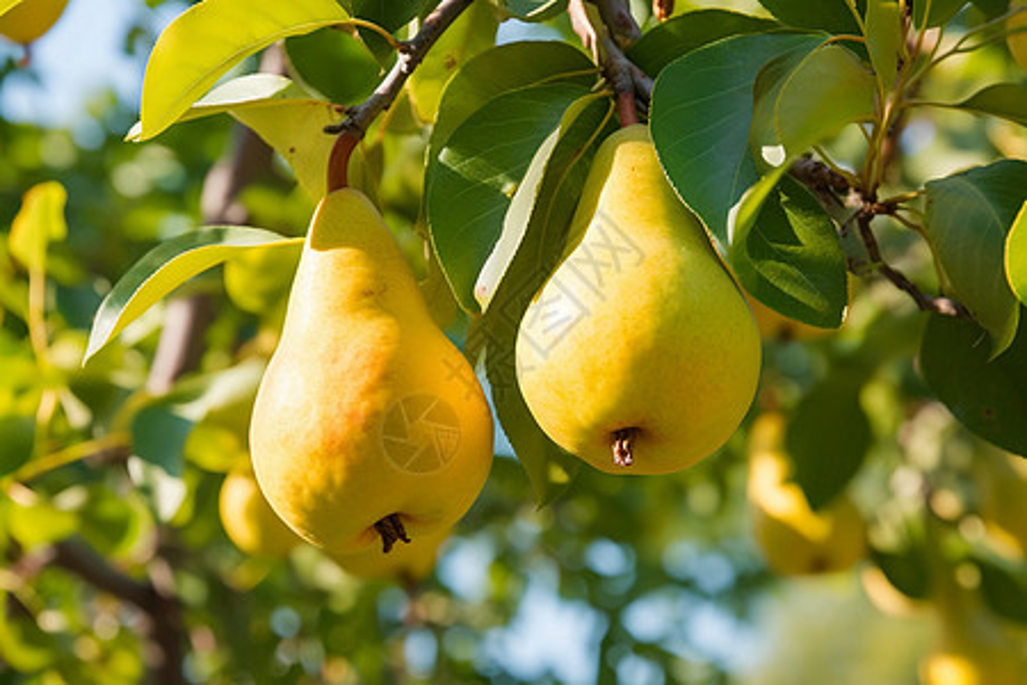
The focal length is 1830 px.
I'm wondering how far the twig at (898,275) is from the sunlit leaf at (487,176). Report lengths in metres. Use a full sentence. Measured point to point, the sunlit leaf at (487,176) and the twig at (898,275) are 0.132 m apart.
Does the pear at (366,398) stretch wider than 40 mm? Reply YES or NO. YES
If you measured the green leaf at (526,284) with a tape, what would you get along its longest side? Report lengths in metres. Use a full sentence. Measured along its longest side, the green leaf at (526,284) is about 0.117 m.
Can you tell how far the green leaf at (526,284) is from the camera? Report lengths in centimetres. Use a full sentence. In this image, the depth of the green leaf at (526,284) is roughly 53.1 cm.
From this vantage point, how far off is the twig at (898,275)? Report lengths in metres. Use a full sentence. The twig at (898,275) appears at a camera distance of 0.554 m.
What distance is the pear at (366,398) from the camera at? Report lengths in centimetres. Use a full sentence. In this image, the depth of the pear at (366,398) is roughly 47.6 cm.
